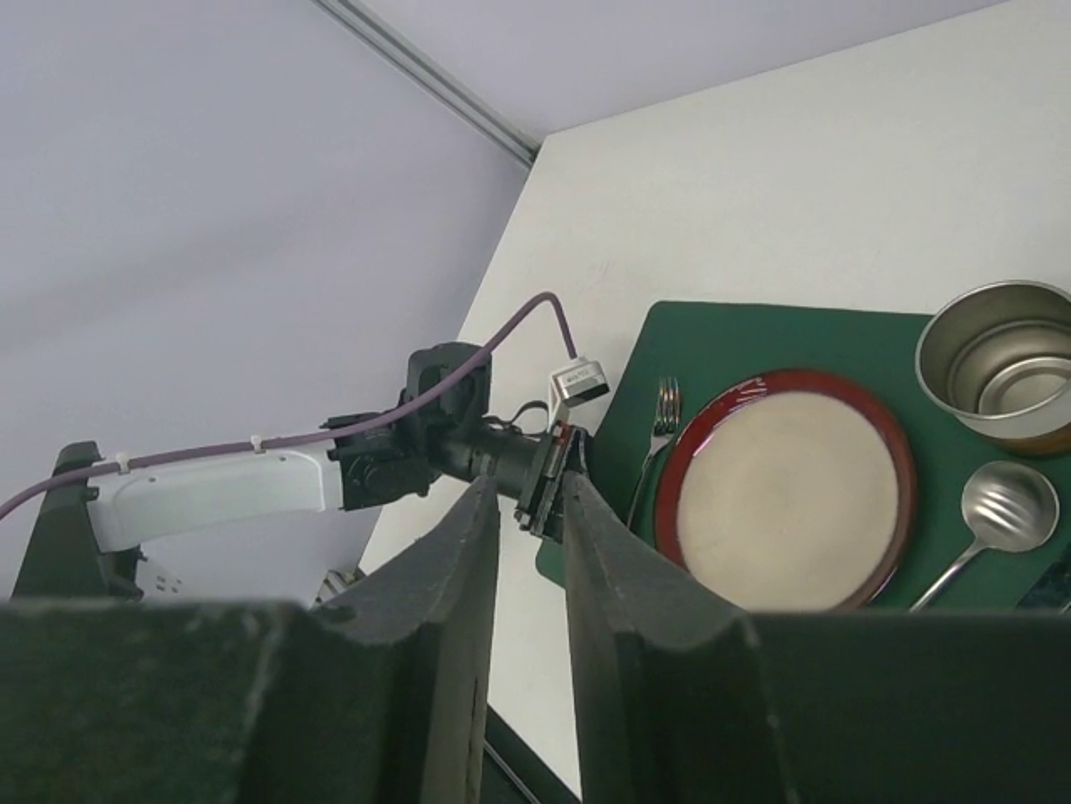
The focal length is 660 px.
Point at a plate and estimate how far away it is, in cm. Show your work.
Location: (787, 486)
Edge pixels: (658, 489), (914, 489)
Apparent size = 914 - 658 = 256 px
True size: about 19.4 cm
Depth = focal length * true size / apparent size = 660 * 19.4 / 256 = 50.0 cm
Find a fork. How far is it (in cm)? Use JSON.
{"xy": [666, 406], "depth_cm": 59.4}
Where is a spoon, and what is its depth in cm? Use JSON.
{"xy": [1009, 503], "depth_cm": 35.2}
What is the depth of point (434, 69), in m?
0.924
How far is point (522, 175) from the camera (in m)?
1.059
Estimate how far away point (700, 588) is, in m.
0.084
